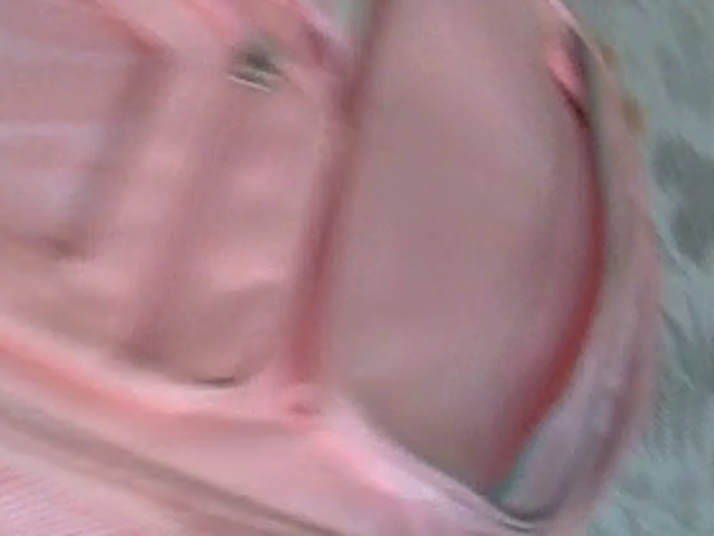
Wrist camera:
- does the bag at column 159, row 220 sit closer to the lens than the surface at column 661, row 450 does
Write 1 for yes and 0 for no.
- 1
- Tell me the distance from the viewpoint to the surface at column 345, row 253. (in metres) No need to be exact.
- About 0.31 m.
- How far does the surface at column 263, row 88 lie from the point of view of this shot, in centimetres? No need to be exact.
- Close to 30 cm.
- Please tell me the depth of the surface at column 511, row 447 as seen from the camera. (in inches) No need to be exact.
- Roughly 13 in from the viewpoint.
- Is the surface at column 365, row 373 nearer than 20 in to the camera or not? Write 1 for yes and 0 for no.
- 1
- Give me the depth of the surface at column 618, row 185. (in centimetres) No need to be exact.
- Somewhere near 40 cm.
